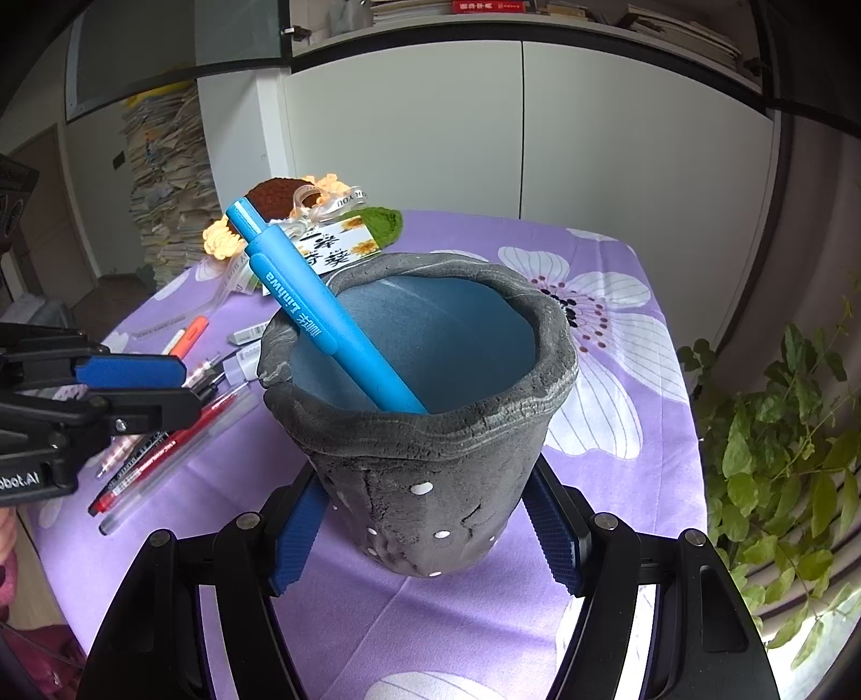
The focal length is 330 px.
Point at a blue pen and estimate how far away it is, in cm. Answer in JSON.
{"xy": [323, 312], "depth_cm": 7.1}
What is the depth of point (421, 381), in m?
0.107
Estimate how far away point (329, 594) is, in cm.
10.9
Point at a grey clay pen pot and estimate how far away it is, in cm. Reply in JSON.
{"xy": [425, 457], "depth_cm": 5.1}
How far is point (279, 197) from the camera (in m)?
0.338
